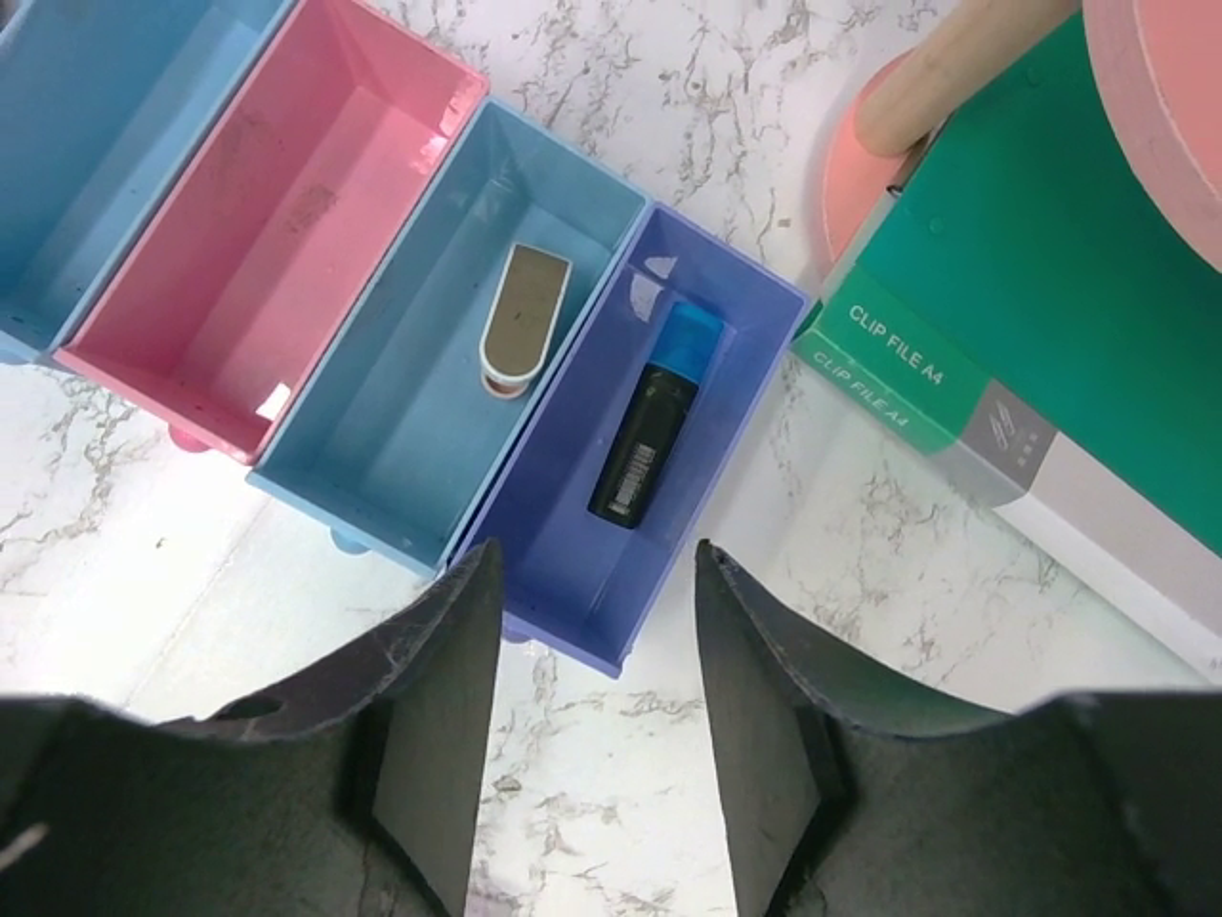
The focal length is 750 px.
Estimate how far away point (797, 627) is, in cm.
10.0
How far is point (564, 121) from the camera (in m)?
0.357
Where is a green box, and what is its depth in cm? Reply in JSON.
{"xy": [993, 289], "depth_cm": 33.6}
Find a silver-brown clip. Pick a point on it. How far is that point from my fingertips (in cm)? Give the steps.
Where the fingertips would meet: pixel (598, 564), depth ≈ 14.9 cm
Silver-brown clip: pixel (524, 316), depth ≈ 30.9 cm
Ahead = object depth − fingertip depth = 30.9 − 14.9 = 16.0 cm
Right of the fingertips ≈ -3.3 cm
Down from the fingertips ≈ -8.0 cm
Straight-line distance = √(ahead² + right² + down²) = √(16.0² + (-3.3)² + (-8.0)²) = 18.2 cm
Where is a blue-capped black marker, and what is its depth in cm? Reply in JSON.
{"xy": [653, 417], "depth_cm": 33.8}
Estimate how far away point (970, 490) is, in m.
0.348
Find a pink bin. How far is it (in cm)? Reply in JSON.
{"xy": [270, 232], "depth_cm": 33.1}
